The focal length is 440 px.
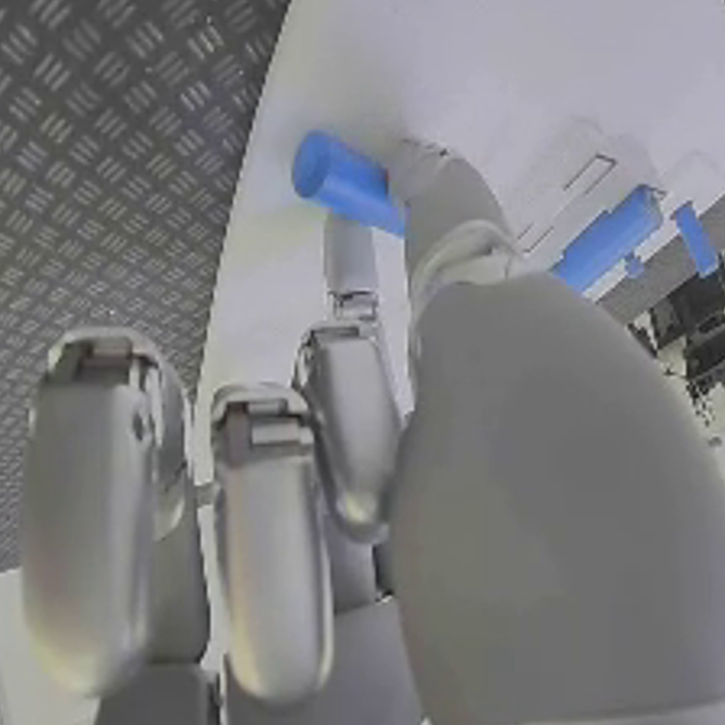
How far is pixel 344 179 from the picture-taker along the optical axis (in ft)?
0.354

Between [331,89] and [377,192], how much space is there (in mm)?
27

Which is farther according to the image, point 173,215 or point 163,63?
point 173,215

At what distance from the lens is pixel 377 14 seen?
8.3 cm

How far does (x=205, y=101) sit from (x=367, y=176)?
4.4cm

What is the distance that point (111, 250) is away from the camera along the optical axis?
0.380 ft

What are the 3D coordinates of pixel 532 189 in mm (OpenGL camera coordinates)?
(66, 55, -158)

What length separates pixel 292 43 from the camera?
8.4 cm

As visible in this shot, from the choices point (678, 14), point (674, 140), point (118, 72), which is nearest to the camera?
point (118, 72)

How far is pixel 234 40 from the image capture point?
0.266 ft

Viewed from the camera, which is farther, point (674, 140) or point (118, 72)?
point (674, 140)

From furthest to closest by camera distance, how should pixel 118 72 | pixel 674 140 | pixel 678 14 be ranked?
pixel 674 140
pixel 678 14
pixel 118 72

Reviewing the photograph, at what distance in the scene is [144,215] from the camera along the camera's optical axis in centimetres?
11.1

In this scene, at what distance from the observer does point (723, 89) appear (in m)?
0.144

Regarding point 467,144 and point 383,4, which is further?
point 467,144

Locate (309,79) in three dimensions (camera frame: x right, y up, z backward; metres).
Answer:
(-0.014, 0.052, -0.093)

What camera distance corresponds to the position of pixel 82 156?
88 millimetres

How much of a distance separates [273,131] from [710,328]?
6.570ft

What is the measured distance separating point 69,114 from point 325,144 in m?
0.061

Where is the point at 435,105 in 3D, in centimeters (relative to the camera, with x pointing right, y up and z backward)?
(1.9, 5.7, -11.2)

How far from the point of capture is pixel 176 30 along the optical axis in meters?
0.074

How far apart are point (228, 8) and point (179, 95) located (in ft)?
0.066

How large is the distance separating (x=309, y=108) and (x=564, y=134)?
0.098 m
